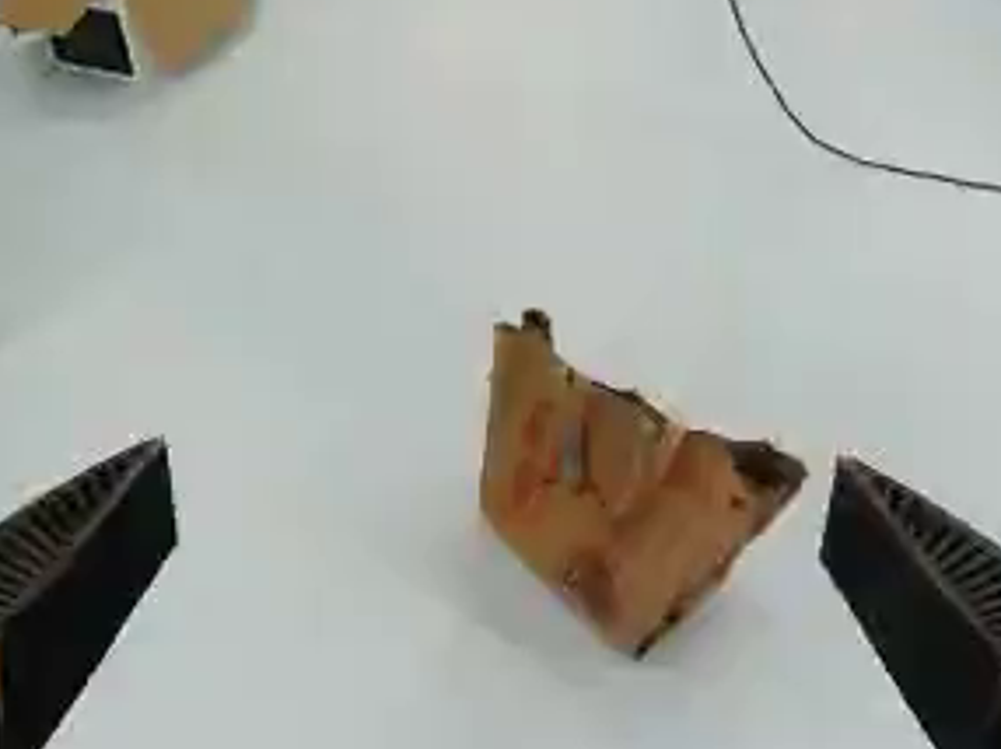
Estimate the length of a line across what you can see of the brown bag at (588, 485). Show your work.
True size ≈ 31.6 cm
Edge pixels: (488, 428), (728, 566)
Size in the image = √((728 - 488)² + (566 - 428)²) = 277 px
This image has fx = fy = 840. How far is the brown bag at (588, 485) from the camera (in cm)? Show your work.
Distance from the camera = focal length × true size / size in the image = 840 × 31.6 / 277 = 95.8 cm
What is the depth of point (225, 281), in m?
1.480
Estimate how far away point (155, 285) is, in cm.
146.8
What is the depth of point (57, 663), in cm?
13.7
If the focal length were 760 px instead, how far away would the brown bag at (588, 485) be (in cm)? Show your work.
Distance from the camera = focal length × true size / size in the image = 760 × 31.6 / 277 = 86.7 cm
